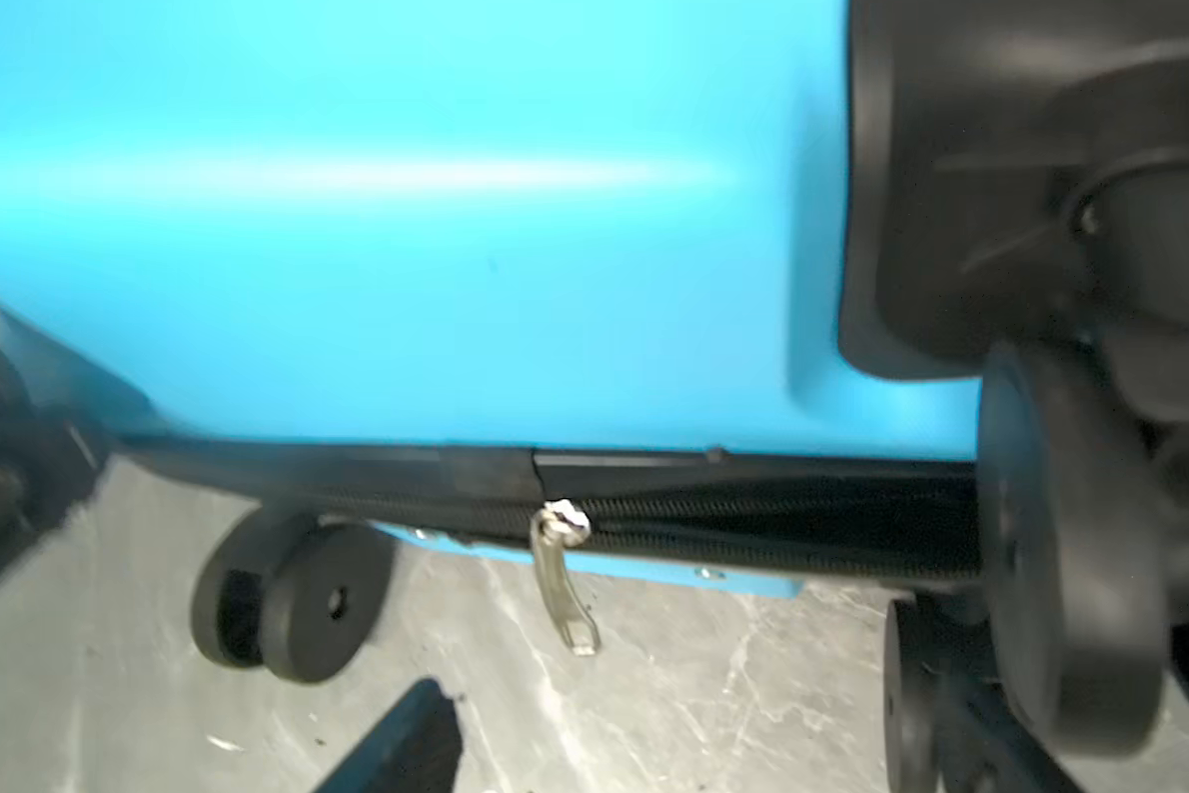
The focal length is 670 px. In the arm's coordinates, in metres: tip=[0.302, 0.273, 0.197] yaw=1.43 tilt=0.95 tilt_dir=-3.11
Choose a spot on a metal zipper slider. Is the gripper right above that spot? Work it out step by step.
Metal zipper slider: pixel (557, 528)
Where the gripper would land: (789, 696)
Gap right in the image ≈ -0.039 m
Gap up in the image ≈ 0.034 m
Image right, in the arm's axes = (cos(yaw), sin(yaw)) = (cos(1.43), sin(1.43)) = (0.140, 0.990)
Image up, in the arm's axes = (-sin(yaw), cos(yaw)) = (-0.990, 0.140)
Move = gap right × image right + gap up × image up = -0.039 × (0.140, 0.990) + 0.034 × (-0.990, 0.140) = (-0.039, -0.034) m
New position = tip + move = (0.302, 0.273) + (-0.039, -0.034) = (0.263, 0.239) m
Length of the move = √((-0.039)² + (-0.034)²) = 0.052 m
Lined up (within 0.02 m)? 0.052 ≥ 0.02, so no
